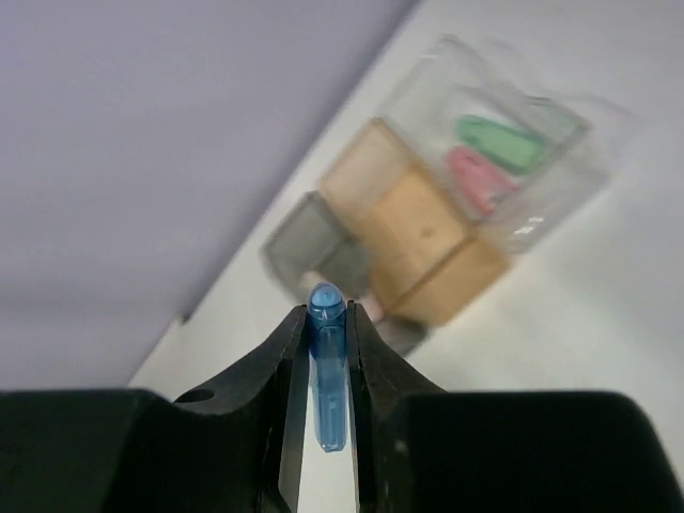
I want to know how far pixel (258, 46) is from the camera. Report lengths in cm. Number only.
45
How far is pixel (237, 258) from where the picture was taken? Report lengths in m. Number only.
0.58
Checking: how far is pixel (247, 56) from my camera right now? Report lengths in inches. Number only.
18
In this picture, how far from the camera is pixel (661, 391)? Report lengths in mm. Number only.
214
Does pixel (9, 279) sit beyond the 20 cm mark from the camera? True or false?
True.
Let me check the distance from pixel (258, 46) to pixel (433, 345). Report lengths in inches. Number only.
14
